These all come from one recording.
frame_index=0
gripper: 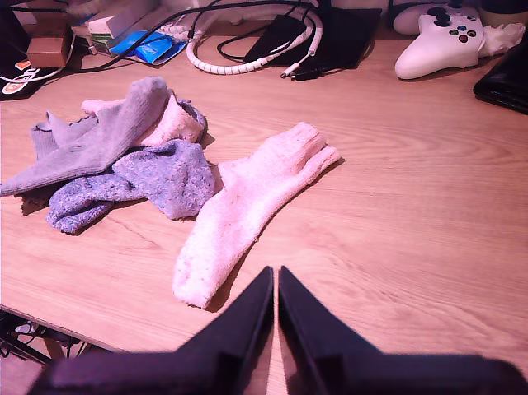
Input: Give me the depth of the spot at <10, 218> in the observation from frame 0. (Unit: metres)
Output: 0.439
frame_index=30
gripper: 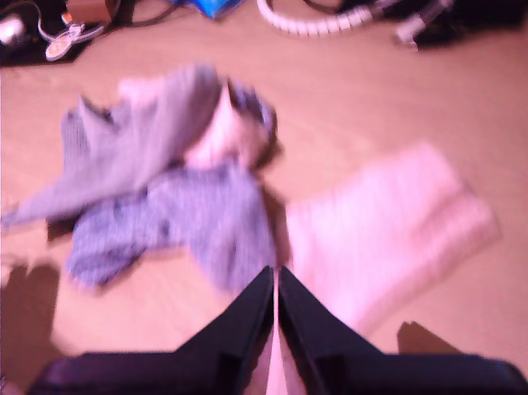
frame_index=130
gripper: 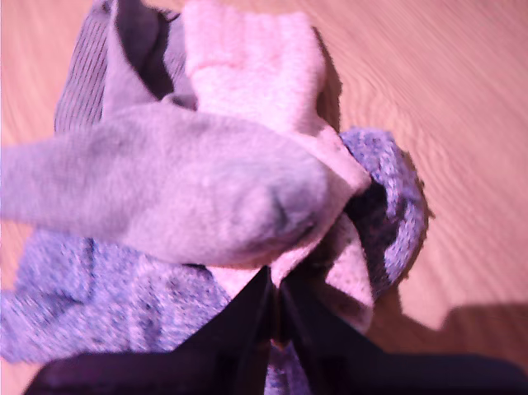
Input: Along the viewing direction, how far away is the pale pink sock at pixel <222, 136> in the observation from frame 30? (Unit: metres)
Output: 0.305
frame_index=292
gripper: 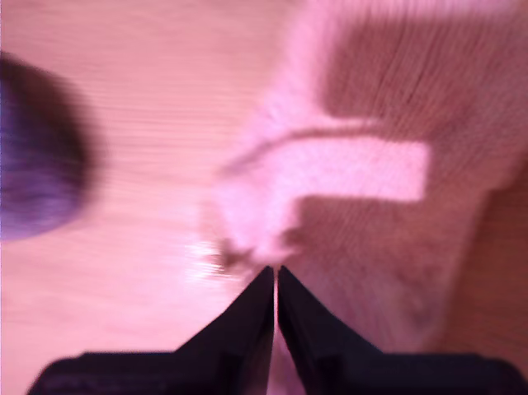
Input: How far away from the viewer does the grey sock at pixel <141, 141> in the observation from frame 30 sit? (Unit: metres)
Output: 0.351
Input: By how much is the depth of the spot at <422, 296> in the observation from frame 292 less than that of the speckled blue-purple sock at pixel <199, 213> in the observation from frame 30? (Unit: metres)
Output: 0.127
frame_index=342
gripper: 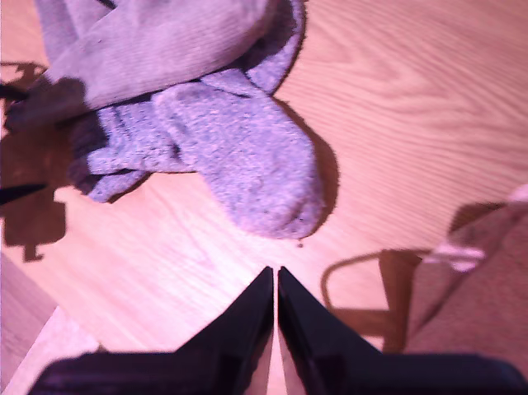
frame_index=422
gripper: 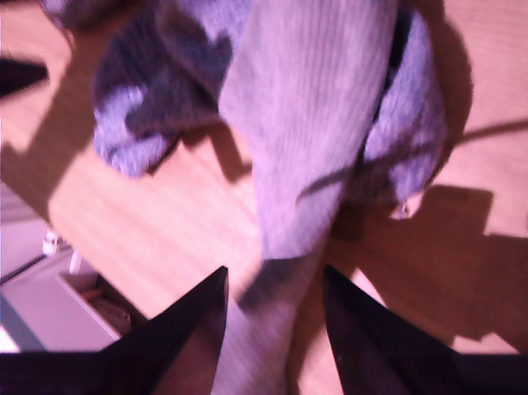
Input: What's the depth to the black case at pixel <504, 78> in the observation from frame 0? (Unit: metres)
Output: 0.410
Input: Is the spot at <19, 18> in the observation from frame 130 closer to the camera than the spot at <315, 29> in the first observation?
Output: Yes.
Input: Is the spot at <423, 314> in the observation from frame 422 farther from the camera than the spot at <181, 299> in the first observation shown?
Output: No.
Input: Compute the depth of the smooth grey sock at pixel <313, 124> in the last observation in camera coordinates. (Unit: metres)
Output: 0.138
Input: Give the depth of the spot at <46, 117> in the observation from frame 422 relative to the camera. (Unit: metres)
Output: 0.297
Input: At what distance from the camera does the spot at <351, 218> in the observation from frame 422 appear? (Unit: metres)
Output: 0.174
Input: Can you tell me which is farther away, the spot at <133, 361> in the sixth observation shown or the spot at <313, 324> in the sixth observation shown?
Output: spot at <313, 324> in the sixth observation shown
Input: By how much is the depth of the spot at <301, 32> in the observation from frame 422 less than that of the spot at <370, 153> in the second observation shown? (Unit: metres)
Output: 0.168
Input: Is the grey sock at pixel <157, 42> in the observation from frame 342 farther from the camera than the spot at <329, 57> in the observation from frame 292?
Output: Yes.
